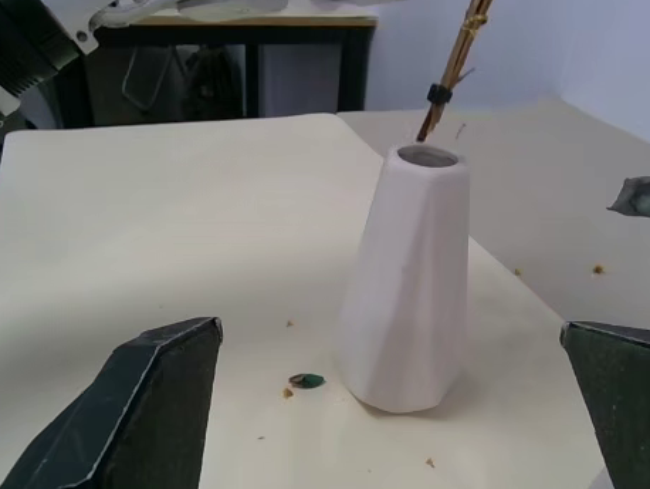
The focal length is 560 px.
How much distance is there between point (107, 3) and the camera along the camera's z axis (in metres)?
0.27

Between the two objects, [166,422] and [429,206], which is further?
[429,206]

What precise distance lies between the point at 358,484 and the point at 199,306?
17.8 cm

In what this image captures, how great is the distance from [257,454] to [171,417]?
0.771 ft

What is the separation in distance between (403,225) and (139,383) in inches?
8.30

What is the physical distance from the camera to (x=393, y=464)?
29.3 centimetres

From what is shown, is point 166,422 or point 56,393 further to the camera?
point 56,393

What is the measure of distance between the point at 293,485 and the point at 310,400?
0.06 m

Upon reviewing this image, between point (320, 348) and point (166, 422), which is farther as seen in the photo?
point (320, 348)

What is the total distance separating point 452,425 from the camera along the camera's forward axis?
1.048ft

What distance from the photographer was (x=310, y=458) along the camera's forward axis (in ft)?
0.96

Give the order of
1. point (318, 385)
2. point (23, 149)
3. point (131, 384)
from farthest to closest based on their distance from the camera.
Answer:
1. point (23, 149)
2. point (318, 385)
3. point (131, 384)

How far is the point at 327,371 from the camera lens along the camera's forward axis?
0.35 metres

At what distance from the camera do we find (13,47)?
26.2 cm

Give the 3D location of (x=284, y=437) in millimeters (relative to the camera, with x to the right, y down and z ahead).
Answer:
(-22, 106, 305)

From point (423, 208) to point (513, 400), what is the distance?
0.15 meters

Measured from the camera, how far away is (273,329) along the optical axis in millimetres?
383

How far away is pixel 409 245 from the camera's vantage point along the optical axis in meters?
0.27

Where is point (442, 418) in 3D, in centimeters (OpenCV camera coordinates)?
(6.9, 10.3, 32.3)

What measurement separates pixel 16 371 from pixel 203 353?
0.997 feet

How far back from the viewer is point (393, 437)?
0.31m

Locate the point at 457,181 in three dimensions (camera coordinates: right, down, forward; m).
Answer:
(0.063, -0.030, 0.265)

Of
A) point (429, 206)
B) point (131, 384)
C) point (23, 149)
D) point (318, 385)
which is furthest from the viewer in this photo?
point (23, 149)
